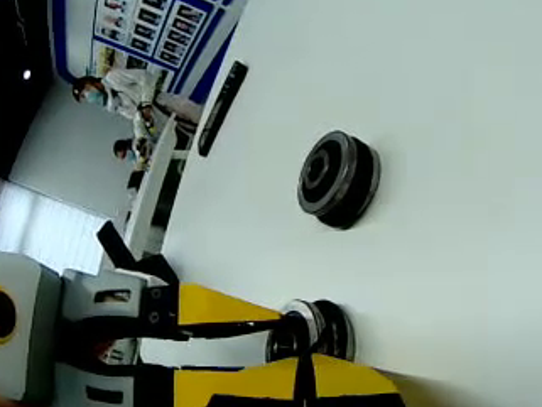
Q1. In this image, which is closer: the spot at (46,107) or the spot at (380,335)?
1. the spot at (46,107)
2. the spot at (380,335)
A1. 2

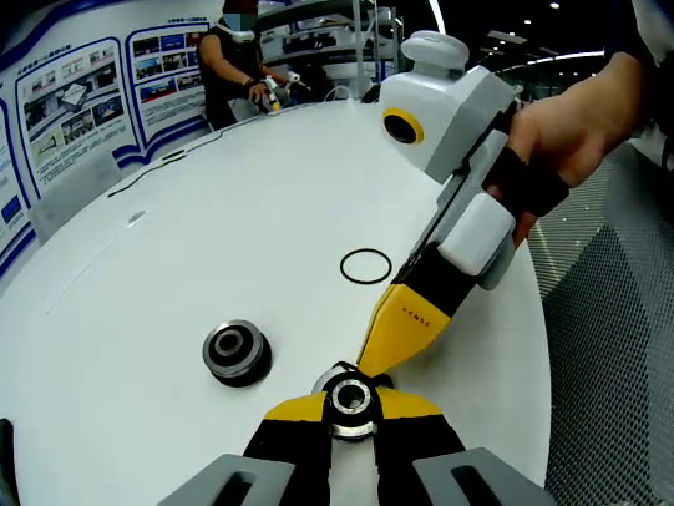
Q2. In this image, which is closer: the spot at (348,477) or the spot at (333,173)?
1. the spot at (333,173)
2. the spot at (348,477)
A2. 2

